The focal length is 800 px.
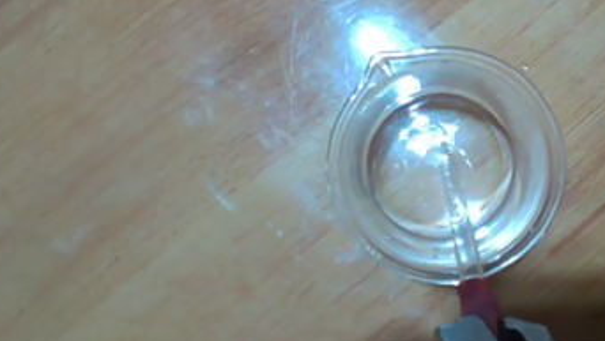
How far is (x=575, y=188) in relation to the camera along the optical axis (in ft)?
1.047

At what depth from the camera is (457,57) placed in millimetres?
327

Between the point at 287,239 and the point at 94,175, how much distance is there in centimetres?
8.7

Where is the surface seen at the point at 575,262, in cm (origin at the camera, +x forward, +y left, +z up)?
(31.9, -11.1, -3.7)

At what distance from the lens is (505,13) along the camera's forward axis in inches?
12.74

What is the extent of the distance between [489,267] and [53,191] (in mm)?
187

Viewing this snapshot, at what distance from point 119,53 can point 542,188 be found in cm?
18.6

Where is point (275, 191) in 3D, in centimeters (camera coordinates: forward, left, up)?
(33.7, 1.1, -0.9)

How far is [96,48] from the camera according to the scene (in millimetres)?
349

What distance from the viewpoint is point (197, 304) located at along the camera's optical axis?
342mm

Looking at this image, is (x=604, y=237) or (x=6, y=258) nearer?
(x=604, y=237)

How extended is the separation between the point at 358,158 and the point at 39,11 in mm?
151

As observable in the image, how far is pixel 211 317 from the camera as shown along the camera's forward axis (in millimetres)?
341

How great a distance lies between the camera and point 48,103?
352 millimetres

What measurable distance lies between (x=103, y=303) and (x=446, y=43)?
0.182 m

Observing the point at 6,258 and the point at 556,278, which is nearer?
the point at 556,278

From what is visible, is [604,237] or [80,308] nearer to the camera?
[604,237]

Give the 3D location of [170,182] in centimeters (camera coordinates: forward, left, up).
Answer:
(34.4, 5.6, -0.5)

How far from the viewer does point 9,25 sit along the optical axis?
1.164ft

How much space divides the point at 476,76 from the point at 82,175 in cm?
17.2

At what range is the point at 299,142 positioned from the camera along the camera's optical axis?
336 millimetres
